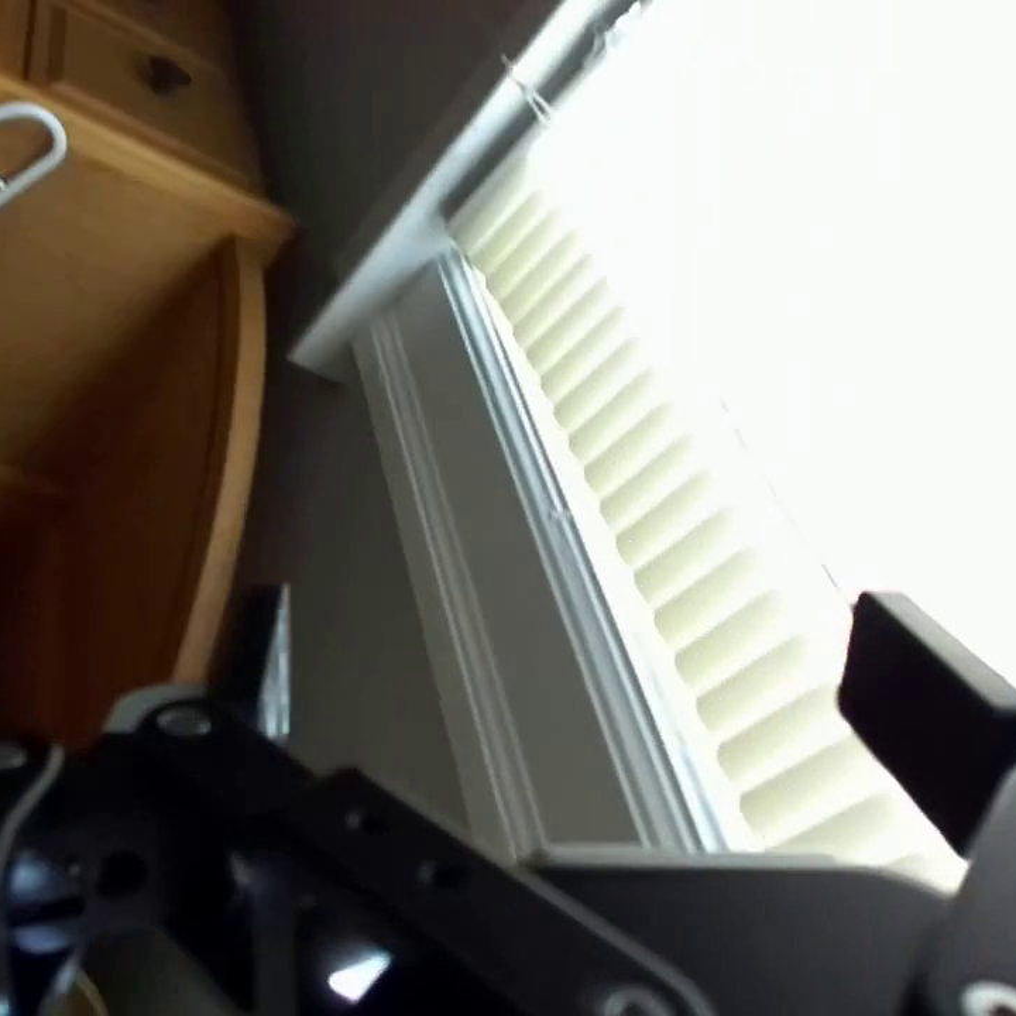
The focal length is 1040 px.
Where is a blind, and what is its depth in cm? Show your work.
Location: (737, 615)
Endpoints: (604, 585), (772, 498)
Apparent size = sqrt((772 - 604)^2 + (585 - 498)^2) = 189 px
Real size ≈ 7.8 cm
Distance = focal length * real size / apparent size = 1040 * 7.8 / 189 = 42.9 cm
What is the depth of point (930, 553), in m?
0.372
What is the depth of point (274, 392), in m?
0.756
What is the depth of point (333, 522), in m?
0.648
